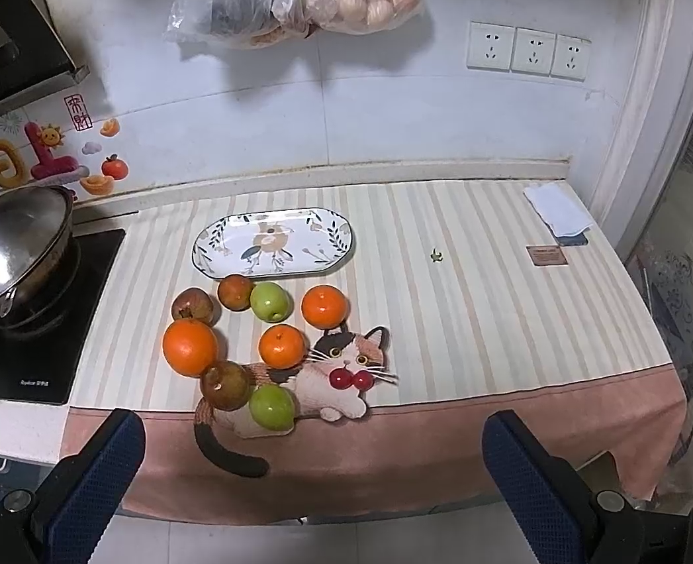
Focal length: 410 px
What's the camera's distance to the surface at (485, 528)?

104cm

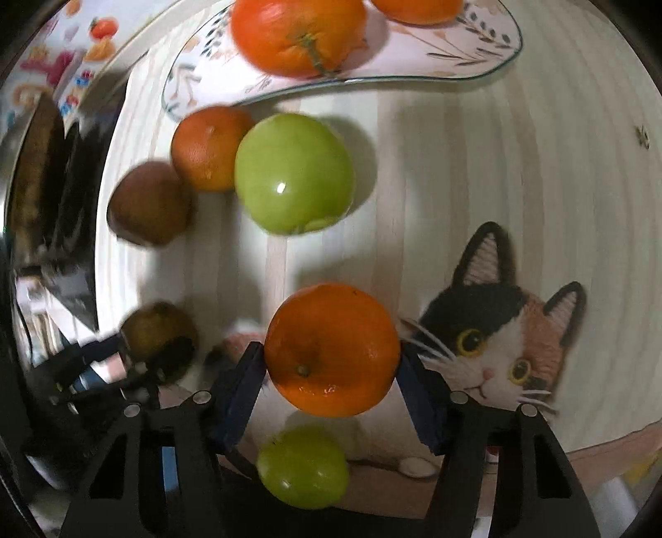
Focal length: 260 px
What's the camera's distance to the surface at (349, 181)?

10cm

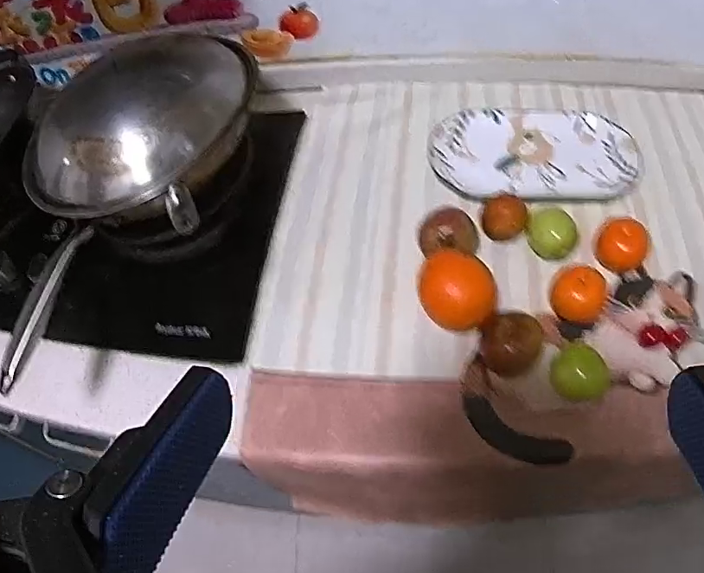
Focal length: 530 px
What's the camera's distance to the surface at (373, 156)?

62cm

